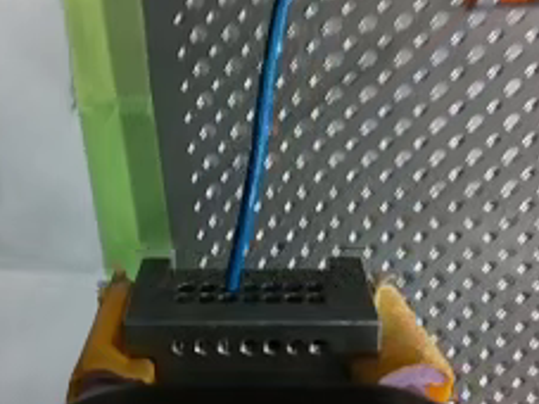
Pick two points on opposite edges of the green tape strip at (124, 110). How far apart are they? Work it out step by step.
True span ≈ 4.8 cm
Endpoints: (81, 117), (151, 106)
Span in pixels = sqrt((151 - 81)^2 + (117 - 106)^2) = 71 px
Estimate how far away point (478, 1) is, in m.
0.393
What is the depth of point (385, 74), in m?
0.419
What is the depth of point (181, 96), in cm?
44.4
